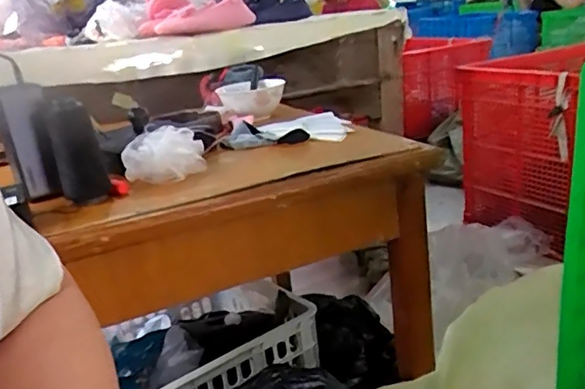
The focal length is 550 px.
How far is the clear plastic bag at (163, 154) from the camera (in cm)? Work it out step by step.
Endpoints: (121, 153), (204, 153)
Physical size: about 9.9 cm
Size in pixels = 204 - 121 = 83 px
Distance from the camera = focal length * physical size / size in pixels = 550 * 9.9 / 83 = 65.6 cm
